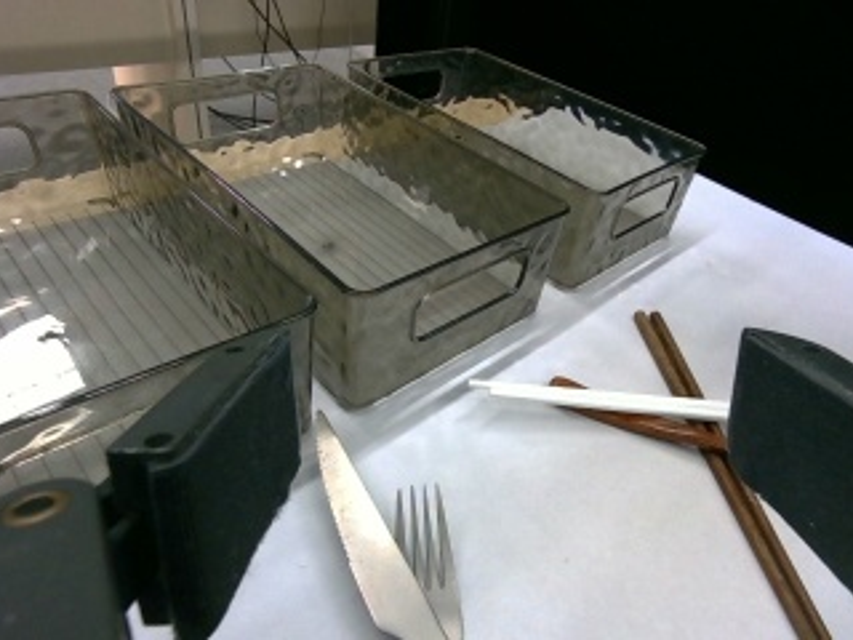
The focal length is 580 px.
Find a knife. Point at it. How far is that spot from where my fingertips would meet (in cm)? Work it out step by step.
Where the fingertips would meet: at (518, 359), depth ≈ 11.4 cm
Knife: at (395, 604), depth ≈ 20.9 cm
Ahead = object depth − fingertip depth = 20.9 − 11.4 = 9.5 cm
Right of the fingertips ≈ -3.6 cm
Down from the fingertips ≈ 9.5 cm
Straight-line distance = √(ahead² + right² + down²) = √(9.5² + (-3.6)² + 9.5²) = 13.9 cm
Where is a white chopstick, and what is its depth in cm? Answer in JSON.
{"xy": [585, 398], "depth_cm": 30.7}
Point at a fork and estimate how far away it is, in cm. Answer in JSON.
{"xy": [427, 553], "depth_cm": 23.8}
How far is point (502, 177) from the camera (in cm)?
36.1
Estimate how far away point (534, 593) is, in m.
0.235
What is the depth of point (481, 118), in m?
0.590
